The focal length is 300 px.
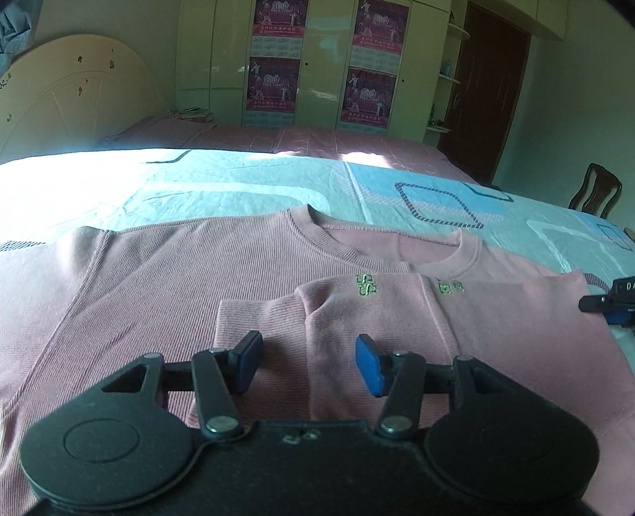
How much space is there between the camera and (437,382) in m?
0.093

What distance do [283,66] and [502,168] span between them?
263.8 cm

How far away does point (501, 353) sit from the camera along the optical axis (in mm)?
167

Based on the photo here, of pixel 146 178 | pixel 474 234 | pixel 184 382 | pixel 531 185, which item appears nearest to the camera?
pixel 184 382

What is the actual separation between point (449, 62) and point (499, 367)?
9.758 feet

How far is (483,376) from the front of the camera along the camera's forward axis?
0.081 meters

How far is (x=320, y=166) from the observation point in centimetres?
39.7

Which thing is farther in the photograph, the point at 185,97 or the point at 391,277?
the point at 185,97

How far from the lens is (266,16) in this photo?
156.8 centimetres

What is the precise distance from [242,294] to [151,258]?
0.085 meters

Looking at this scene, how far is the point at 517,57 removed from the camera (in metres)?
1.940

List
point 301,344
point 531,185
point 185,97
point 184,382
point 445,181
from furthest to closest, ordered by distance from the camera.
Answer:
1. point 531,185
2. point 185,97
3. point 445,181
4. point 301,344
5. point 184,382

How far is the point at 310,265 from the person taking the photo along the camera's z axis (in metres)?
0.221

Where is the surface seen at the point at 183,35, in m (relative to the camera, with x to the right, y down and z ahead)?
(-0.996, -1.830, 1.599)

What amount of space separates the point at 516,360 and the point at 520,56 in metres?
3.622

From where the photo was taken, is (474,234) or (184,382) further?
(474,234)

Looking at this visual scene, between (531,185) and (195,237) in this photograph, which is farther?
(531,185)

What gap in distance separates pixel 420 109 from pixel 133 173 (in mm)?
2381

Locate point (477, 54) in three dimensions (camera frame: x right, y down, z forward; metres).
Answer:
(1.661, -2.148, 2.002)

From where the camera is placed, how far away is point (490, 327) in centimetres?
18.4

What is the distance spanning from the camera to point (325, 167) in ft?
1.298

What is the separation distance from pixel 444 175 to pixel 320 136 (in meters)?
0.664

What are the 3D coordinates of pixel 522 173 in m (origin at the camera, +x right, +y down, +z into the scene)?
(2.273, -1.032, 2.459)
